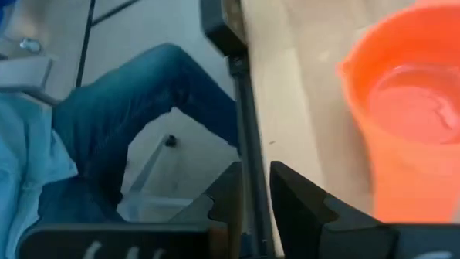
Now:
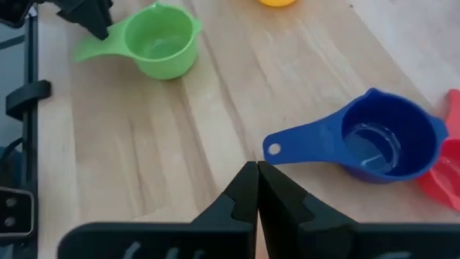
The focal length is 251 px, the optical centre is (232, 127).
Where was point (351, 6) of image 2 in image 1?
out of view
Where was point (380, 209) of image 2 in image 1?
out of view
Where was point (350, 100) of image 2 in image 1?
out of view
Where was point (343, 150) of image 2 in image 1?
out of view
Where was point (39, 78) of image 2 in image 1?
out of view
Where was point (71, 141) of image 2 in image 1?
out of view
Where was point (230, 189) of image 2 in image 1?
on the gripper
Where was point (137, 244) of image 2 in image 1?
on the gripper
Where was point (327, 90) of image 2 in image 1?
out of view
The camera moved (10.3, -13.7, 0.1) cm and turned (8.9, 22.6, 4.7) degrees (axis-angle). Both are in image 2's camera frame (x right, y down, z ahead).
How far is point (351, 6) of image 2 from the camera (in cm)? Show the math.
Match in image 1: out of view, so can't triangulate
Depth ~ 30.7 cm
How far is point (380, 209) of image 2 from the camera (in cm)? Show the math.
Match in image 1: out of view, so can't triangulate
Depth ~ 21.3 cm
